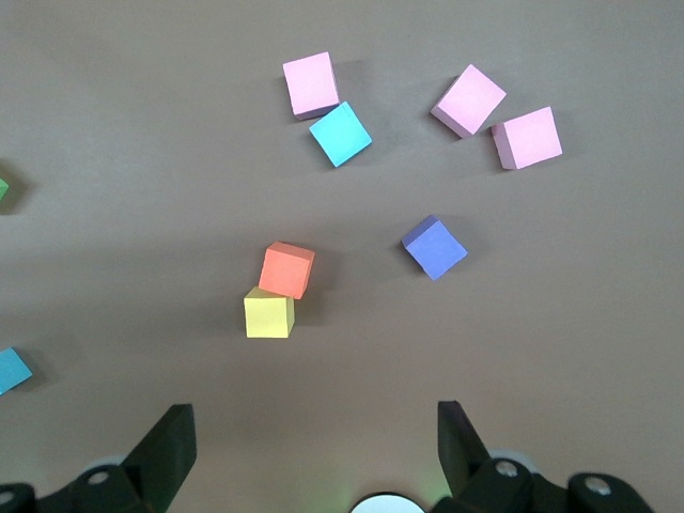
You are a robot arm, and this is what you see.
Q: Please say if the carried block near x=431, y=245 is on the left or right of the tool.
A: right
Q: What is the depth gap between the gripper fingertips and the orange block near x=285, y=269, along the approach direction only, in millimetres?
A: 413
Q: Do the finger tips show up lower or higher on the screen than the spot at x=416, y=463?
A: higher
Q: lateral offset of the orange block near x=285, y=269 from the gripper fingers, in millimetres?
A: 67 left
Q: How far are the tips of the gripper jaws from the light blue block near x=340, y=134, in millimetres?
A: 426
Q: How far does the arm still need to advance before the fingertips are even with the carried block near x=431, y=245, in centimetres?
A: 39.3
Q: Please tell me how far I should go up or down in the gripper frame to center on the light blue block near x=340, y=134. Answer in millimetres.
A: 175 up
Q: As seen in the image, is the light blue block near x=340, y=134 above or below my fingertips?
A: above
